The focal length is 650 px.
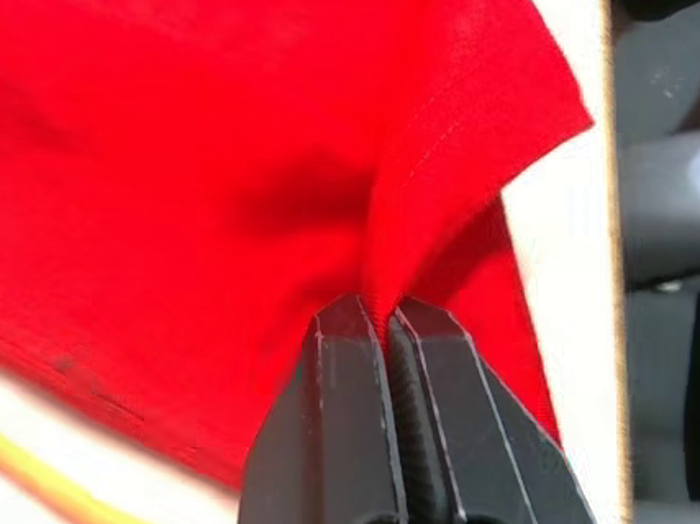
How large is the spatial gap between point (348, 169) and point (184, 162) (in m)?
0.031

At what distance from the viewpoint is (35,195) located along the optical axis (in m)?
0.116

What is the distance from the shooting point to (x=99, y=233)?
114 millimetres

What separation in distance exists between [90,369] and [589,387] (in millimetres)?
93

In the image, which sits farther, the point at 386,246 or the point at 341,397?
the point at 386,246

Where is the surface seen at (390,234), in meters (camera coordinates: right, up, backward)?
(0.006, 0.004, -0.095)

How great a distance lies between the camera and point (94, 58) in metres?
0.125

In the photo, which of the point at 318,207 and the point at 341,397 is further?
the point at 318,207

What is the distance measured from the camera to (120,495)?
106mm

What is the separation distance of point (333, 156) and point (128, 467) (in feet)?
0.213

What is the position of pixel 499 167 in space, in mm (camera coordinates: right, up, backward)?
(23, 15, -102)

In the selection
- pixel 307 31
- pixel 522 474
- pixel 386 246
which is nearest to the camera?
pixel 522 474

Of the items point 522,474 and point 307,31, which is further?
point 307,31

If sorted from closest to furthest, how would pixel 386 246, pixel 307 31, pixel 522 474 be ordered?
1. pixel 522 474
2. pixel 386 246
3. pixel 307 31

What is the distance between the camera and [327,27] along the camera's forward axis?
14.5 cm

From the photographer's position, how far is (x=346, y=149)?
0.117 metres

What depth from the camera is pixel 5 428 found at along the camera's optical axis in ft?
0.349

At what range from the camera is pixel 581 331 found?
131mm

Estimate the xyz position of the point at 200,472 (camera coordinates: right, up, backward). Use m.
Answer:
(-0.026, -0.036, -0.108)

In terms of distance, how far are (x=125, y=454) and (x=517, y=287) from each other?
0.254 feet

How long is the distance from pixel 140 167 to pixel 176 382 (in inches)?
1.63

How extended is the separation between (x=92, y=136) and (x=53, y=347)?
41 millimetres

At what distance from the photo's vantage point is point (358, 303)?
8.4cm
